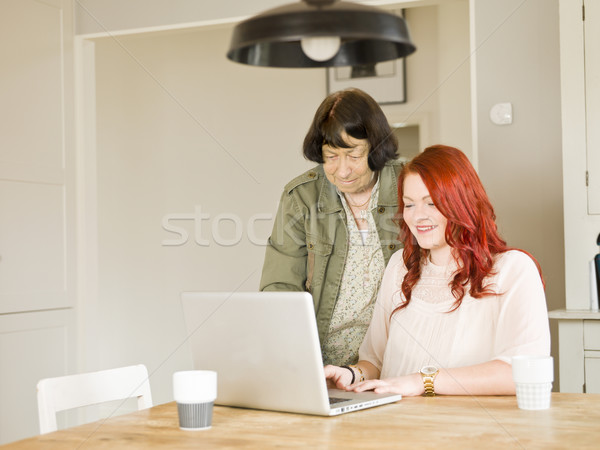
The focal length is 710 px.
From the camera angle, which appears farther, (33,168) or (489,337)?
(33,168)

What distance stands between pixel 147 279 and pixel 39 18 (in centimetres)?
201

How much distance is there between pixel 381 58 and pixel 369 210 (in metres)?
0.85

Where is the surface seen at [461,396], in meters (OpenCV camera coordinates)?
(0.34, 0.36, 1.49)

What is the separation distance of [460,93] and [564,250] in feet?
6.07

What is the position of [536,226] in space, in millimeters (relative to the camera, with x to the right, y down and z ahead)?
(960, 6, 2877)

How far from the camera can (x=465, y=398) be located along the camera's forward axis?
4.81 feet

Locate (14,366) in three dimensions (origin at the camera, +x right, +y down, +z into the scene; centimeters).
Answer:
(-126, 62, 313)

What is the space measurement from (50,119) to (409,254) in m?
2.20

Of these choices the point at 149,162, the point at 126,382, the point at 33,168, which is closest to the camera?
the point at 126,382

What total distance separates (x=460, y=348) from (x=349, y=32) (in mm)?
847

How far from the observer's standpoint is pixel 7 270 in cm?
311

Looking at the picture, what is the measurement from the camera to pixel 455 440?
3.62 feet

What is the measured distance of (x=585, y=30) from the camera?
100 inches

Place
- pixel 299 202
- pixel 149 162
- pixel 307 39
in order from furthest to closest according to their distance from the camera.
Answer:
pixel 149 162 > pixel 299 202 > pixel 307 39

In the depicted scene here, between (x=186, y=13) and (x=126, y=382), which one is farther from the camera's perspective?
(x=186, y=13)

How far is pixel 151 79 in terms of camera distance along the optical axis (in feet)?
16.0

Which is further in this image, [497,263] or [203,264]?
[203,264]

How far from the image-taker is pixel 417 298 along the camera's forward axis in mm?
1806

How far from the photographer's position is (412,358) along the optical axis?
5.69ft

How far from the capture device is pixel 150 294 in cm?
482

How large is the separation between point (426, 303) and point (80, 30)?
2577 mm

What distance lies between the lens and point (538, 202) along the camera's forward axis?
113 inches
